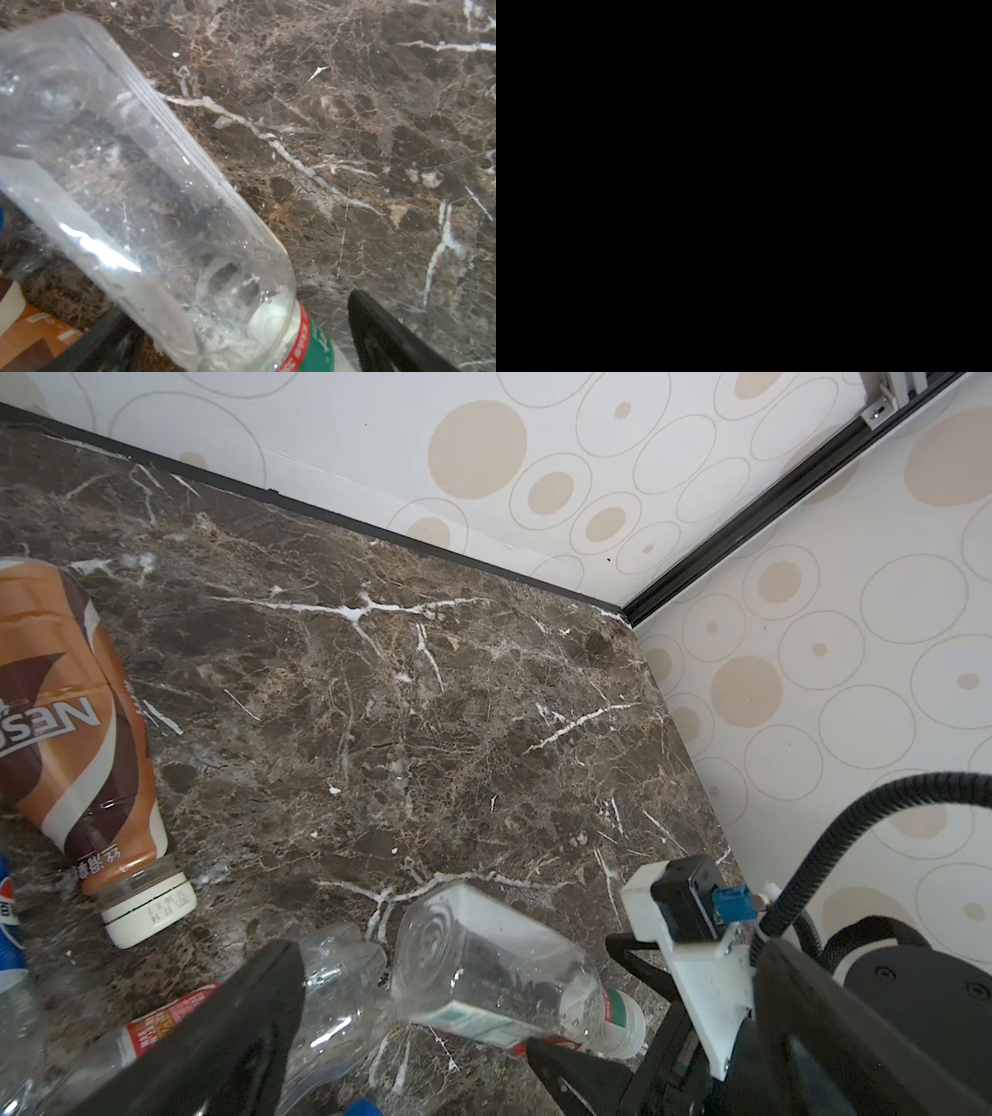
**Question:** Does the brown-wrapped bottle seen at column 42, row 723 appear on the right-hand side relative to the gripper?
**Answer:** No.

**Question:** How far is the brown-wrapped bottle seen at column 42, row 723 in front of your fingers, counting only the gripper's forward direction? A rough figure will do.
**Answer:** 11 centimetres.

